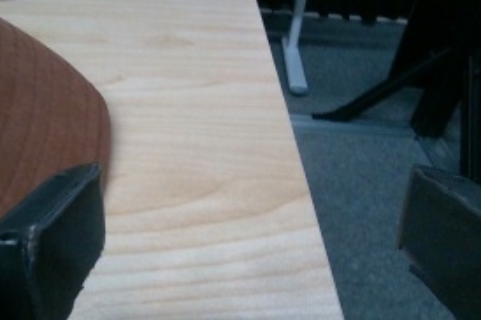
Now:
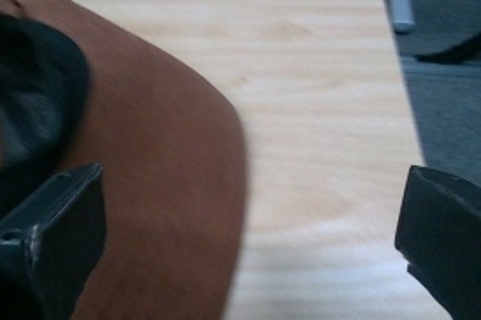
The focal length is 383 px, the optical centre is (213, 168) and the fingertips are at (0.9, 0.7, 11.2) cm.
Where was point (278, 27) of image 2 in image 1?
[161, 38]
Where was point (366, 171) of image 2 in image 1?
[241, 155]
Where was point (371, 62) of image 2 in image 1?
[250, 67]
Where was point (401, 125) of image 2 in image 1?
[279, 117]
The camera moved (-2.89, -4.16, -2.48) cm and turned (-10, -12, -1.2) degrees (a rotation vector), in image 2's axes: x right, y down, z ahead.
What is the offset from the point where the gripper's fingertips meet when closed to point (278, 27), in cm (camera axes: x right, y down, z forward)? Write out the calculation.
In image 1: (161, 38)
Lens distortion: small
With the camera's turn undone = (161, 38) rotated by (10, 12, 1.2) degrees = (245, -42)
Parallax in y = -42 - 27 = -69 px
Pixels from centre = -42 - 168 = -210 px
Depth = (focal length × move down - pixels from centre × move ahead) / parallax = (383 × (-4.16) - (-210) × (-2.48)) / (-69) = (-1593.28 - 520.8) / (-69) = -2114.08 / (-69) = 30.6 cm
Right of the camera = (x - centre x) × depth / focal length = (278 - 213) × 30.6 / 383 = 5.2 cm
Down from the camera = (y - centre y) × depth / focal length = (27 - 168) × 30.6 / 383 = -11.3 cm
Offset = (right, down, depth) - fingertips = (5.2, -11.3, 30.6) - (0.9, 0.7, 11.2) = (4.3, -12.0, 19.4) cm
Between the fingers? no
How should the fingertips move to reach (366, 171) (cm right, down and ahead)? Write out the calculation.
In image 1: (241, 155)
Lens distortion: small
With the camera's turn undone = (241, 155) rotated by (10, 12, 1.2) degrees = (327, 86)
Parallax in y = 86 - 171 = -85 px
Pixels from centre = 86 - 168 = -82 px
Depth = (focal length × move down - pixels from centre × move ahead) / parallax = (383 × (-4.16) - (-82) × (-2.48)) / (-85) = (-1593.28 - 203.36) / (-85) = -1796.64 / (-85) = 21.1 cm
Right of the camera = (x - centre x) × depth / focal length = (366 - 213) × 21.1 / 383 = 8.4 cm
Down from the camera = (y - centre y) × depth / focal length = (171 - 168) × 21.1 / 383 = 0.2 cm
Offset = (right, down, depth) - fingertips = (8.4, 0.2, 21.1) - (0.9, 0.7, 11.2) = (7.5, -0.5, 9.9) cm
Between the fingers? no
